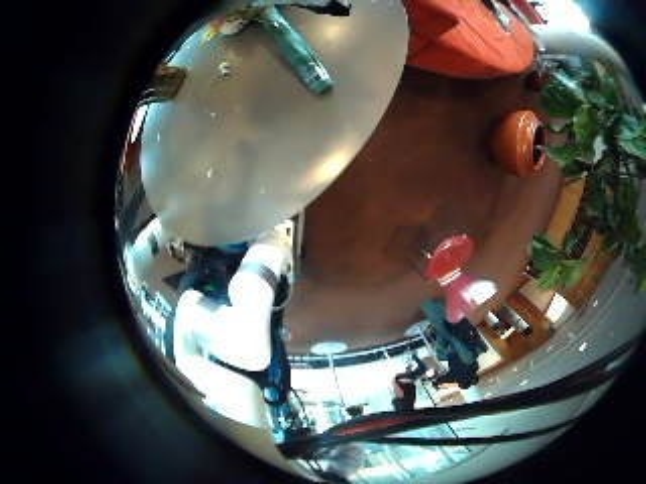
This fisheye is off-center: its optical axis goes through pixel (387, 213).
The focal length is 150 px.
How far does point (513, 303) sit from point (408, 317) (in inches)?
219.19

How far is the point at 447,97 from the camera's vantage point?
101.1 cm

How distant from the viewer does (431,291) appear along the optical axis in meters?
1.99

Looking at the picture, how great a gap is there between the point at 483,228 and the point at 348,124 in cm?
213.7

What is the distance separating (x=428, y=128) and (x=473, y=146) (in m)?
0.54

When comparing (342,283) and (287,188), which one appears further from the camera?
(342,283)

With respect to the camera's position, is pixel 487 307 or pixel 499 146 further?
pixel 487 307

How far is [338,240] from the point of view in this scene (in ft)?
3.92

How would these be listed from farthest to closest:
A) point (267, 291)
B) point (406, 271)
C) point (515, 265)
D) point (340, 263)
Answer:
point (515, 265)
point (406, 271)
point (340, 263)
point (267, 291)

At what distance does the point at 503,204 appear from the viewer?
1820 mm

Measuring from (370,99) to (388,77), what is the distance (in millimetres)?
64

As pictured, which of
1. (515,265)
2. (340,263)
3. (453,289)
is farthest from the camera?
(515,265)

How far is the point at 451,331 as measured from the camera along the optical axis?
5.356ft

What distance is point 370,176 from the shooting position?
3.560ft

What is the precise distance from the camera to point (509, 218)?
2043 millimetres

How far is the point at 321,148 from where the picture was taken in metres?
0.25

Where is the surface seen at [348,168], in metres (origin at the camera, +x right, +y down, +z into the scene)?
(-0.276, -0.312, 1.012)

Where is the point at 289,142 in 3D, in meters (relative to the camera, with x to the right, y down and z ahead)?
(-0.178, -0.129, 0.229)

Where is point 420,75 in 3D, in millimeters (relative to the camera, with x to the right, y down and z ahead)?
(253, -1052, 883)

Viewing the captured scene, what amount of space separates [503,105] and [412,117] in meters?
1.24

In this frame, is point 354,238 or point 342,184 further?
point 354,238

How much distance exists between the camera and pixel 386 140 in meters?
1.02

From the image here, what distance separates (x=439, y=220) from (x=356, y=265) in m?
0.92
